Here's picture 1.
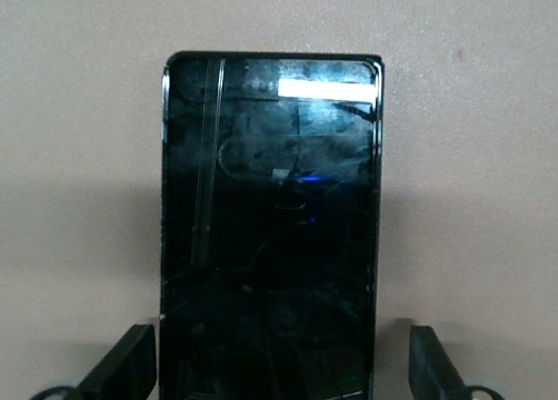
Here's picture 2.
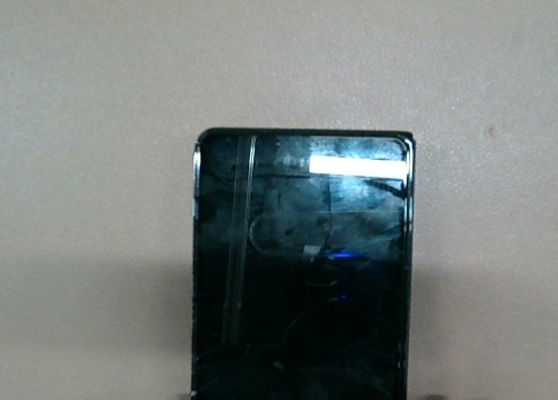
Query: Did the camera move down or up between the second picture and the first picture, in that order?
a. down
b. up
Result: a. down
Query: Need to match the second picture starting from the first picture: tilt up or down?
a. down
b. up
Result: b. up
